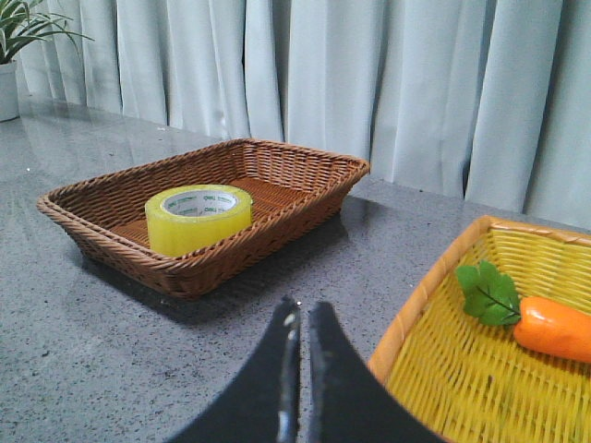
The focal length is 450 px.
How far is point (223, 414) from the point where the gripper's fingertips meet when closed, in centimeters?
5.0

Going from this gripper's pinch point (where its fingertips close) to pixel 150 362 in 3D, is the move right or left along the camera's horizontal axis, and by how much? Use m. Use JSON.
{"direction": "left", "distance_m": 0.116}

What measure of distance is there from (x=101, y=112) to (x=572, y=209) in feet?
3.543

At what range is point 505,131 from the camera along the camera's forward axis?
590mm

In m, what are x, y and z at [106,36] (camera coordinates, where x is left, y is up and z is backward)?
(0.456, 0.415, -1.079)

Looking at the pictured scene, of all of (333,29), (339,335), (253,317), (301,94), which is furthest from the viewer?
(301,94)

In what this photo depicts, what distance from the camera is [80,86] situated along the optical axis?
123.6cm

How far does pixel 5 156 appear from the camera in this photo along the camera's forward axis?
2.734 feet

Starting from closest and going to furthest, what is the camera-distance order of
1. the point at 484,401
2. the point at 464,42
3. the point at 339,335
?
the point at 339,335 < the point at 484,401 < the point at 464,42

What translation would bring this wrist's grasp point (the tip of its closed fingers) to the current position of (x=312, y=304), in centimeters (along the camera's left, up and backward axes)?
(-1.2, -5.5, -30.6)

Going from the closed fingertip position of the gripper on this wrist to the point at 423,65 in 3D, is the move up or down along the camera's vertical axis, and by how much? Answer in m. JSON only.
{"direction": "up", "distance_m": 0.228}

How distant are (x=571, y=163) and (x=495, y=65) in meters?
0.157

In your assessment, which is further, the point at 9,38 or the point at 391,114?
the point at 9,38

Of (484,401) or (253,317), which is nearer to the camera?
(484,401)

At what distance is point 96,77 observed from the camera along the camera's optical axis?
1171 millimetres

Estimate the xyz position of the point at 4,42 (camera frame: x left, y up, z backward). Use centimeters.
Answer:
(65.8, 37.7, -101.4)

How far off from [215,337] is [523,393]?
0.234m

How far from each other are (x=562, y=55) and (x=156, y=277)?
0.527 metres

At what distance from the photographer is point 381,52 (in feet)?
2.264

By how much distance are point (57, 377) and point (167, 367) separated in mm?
79

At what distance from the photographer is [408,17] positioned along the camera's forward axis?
1.990ft

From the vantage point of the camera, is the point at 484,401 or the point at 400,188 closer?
the point at 484,401

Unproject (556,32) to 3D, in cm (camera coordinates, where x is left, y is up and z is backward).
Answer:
(-30.2, 21.1, -53.6)

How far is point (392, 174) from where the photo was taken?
0.722 meters

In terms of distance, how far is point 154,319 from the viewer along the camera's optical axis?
1.309ft

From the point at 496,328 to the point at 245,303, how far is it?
0.715ft

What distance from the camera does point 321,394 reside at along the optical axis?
0.074 meters
